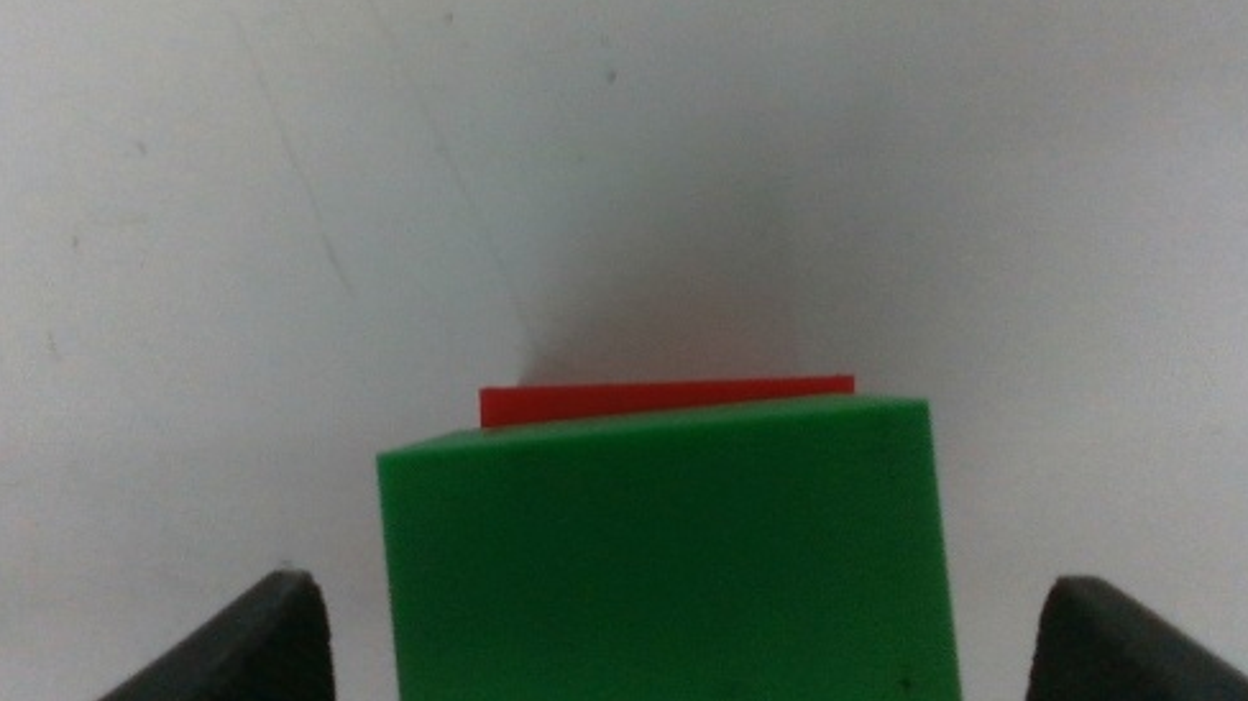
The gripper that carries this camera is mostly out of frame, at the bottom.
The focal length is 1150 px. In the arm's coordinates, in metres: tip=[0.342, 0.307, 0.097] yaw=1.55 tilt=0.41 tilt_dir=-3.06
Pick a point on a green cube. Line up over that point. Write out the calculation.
Green cube: at (673, 610)
Spot straight below the gripper: (673, 671)
Gap right in the image ~ 0.000 m
Gap up in the image ~ 0.007 m
Image right, in the arm's axes = (cos(yaw), sin(yaw)) = (cos(1.55), sin(1.55)) = (0.021, 1.000)
Image up, in the arm's axes = (-sin(yaw), cos(yaw)) = (-1.000, 0.021)
Move = gap right * image right + gap up * image up = 0.000 * (0.021, 1.000) + 0.007 * (-1.000, 0.021) = (-0.007, 0.000) m
Target = tip + move = (0.342, 0.307) + (-0.007, 0.000) = (0.335, 0.307) m
Length of the move = sqrt((-0.007)**2 + 0.000**2) = 0.007 m
Lined up before the move (within 0.02 m)? 0.007 < 0.02, so yes
